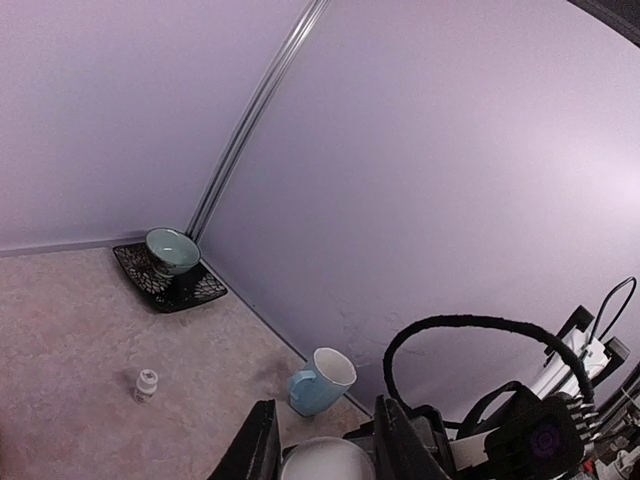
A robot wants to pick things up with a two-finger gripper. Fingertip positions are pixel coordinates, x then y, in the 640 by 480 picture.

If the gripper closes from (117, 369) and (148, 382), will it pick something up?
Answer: No

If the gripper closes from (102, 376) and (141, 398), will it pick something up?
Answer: No

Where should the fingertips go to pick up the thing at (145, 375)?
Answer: [[128, 383], [160, 397]]

